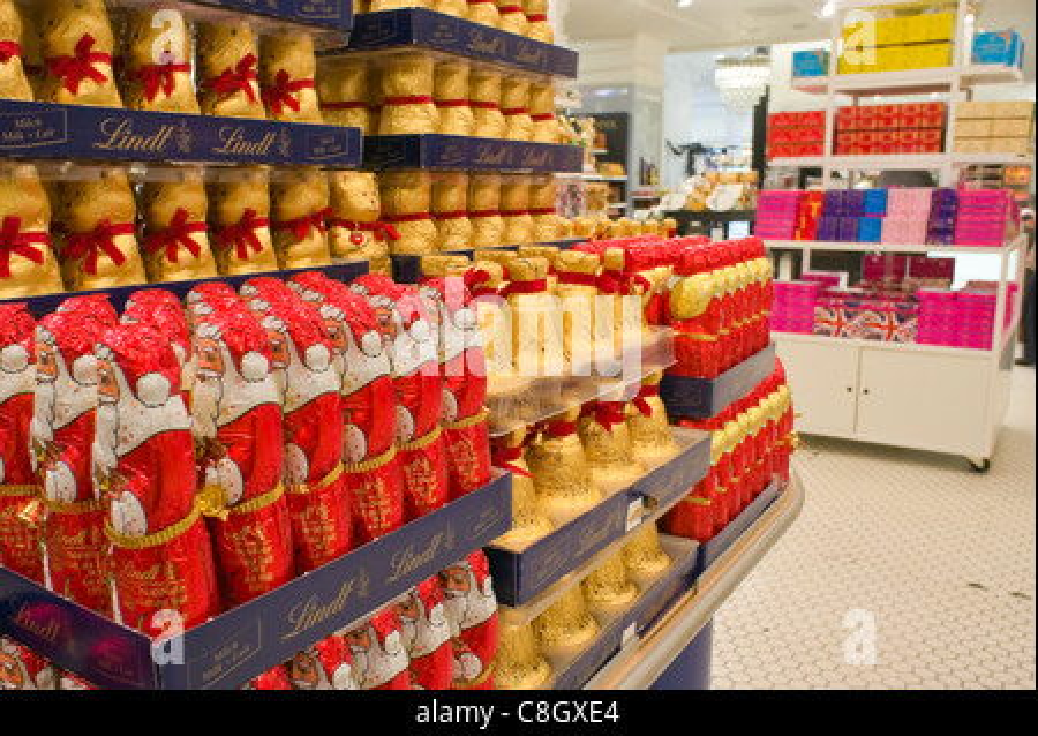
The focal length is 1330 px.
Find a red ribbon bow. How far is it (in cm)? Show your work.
Position in the image: (98, 245)
Opposite edges: (65, 254), (134, 229)
Apparent span = √((134 − 65)² + (254 − 229)²) = 73 px
Real span ≈ 6.4 cm
Depth = focal length × real span ÷ apparent span = 1330 × 6.4 ÷ 73 = 116.6 cm
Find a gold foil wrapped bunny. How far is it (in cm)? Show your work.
Position in the image: (100, 234)
Opposite edges: (102, 171), (102, 287)
Apparent span = 287 − 171 = 116 px
Real span ≈ 10.1 cm
Depth = focal length × real span ÷ apparent span = 1330 × 10.1 ÷ 116 = 115.8 cm
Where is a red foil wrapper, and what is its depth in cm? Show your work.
Position in the image: (241, 453)
Opposite edges: (227, 301), (257, 596)
Apparent span = √((257 − 227)² + (596 − 301)²) = 297 px
Real span ≈ 19.7 cm
Depth = focal length × real span ÷ apparent span = 1330 × 19.7 ÷ 297 = 88.2 cm
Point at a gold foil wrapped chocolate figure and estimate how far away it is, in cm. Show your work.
Position in the image: (176, 229)
Opposite edges: (178, 171), (178, 280)
Apparent span = 280 − 171 = 109 px
Real span ≈ 10.0 cm
Depth = focal length × real span ÷ apparent span = 1330 × 10.0 ÷ 109 = 122.0 cm
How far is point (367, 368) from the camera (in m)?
0.948
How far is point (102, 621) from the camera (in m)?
0.849
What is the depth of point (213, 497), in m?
0.873
